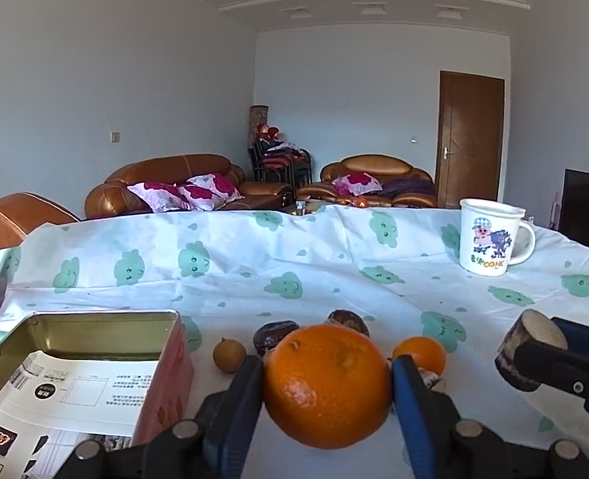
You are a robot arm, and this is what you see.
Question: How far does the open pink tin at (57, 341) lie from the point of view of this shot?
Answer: 9.2 inches

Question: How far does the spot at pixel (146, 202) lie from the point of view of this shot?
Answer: 95.9 inches

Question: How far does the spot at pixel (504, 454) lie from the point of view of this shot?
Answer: 2.2 inches

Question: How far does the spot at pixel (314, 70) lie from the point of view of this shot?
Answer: 172.0 inches

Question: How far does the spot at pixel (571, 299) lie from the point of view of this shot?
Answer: 12.7 inches

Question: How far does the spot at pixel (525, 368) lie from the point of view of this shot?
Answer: 4.9 inches

